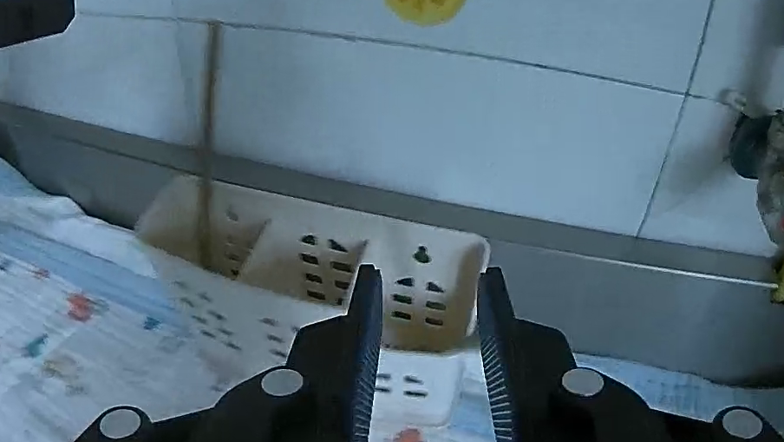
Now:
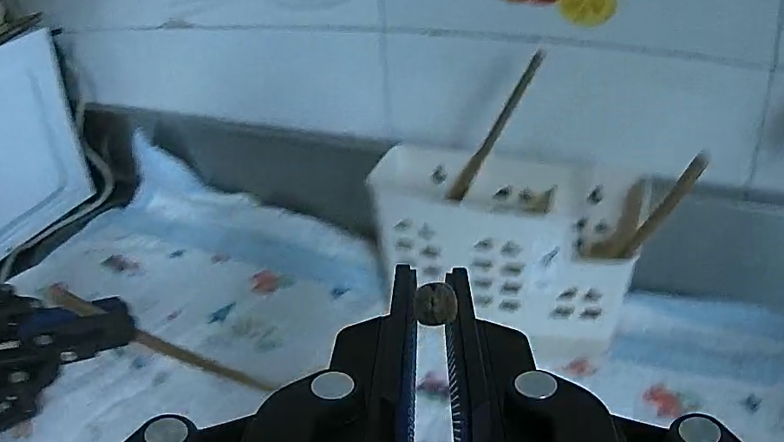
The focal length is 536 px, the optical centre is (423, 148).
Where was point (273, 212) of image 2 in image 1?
[90, 222]
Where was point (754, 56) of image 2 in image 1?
[661, 77]
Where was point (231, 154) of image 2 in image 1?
[48, 153]
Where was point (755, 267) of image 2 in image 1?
[640, 326]
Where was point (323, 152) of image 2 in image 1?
[128, 160]
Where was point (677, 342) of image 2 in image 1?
hidden
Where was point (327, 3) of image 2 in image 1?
out of view
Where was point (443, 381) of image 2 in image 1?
out of view
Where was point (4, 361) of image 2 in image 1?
moved
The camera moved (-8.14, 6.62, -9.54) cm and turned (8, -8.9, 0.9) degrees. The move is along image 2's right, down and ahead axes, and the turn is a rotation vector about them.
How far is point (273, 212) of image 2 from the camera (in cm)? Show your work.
Same point in image 1: (90, 222)
Lens distortion: too large to triangulate
Estimated depth ≈ 54.1 cm
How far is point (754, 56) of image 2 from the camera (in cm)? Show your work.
Same point in image 1: (661, 77)
Lens distortion: too large to triangulate
Estimated depth ≈ 35.0 cm
